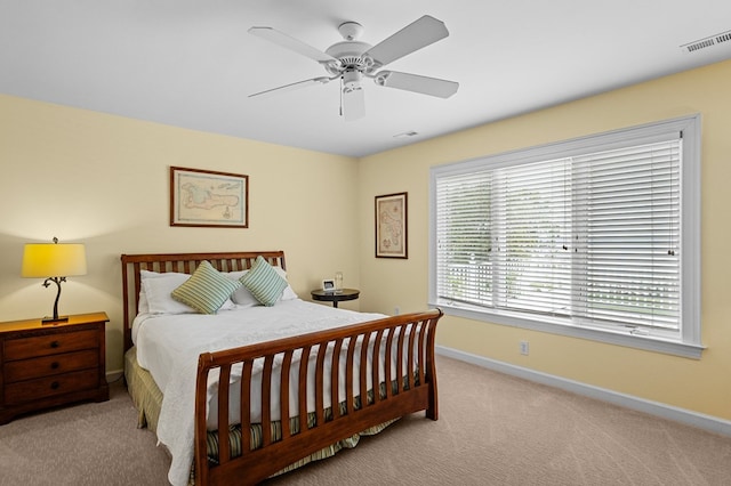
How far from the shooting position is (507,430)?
2703 millimetres

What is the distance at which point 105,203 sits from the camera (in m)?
3.64

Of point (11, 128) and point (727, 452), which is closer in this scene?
point (727, 452)

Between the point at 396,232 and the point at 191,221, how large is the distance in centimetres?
241

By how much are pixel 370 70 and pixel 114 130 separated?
277 centimetres

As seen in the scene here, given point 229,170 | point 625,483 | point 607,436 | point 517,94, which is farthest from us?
point 229,170

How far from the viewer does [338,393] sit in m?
2.37

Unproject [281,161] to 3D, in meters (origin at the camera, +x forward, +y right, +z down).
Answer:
(4.83, -1.04, -1.01)

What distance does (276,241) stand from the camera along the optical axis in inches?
189

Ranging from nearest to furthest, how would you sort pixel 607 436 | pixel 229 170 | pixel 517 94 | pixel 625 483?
pixel 625 483 → pixel 607 436 → pixel 517 94 → pixel 229 170

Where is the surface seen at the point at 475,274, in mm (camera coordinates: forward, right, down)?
(4176, 1182, 337)

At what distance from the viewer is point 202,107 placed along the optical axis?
11.3 ft

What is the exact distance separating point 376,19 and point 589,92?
2.04 meters

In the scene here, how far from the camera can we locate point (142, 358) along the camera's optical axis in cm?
297

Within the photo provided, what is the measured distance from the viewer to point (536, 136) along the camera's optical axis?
360 centimetres

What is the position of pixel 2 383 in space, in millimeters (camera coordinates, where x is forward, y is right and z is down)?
(2783, -2592, 1008)

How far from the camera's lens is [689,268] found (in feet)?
8.96

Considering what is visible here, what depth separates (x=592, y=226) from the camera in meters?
3.24

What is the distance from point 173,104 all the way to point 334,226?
2.52 metres

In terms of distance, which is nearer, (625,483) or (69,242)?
(625,483)

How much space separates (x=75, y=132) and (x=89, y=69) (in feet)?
3.50

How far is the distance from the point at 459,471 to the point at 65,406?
302 cm

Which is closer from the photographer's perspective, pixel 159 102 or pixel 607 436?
pixel 607 436
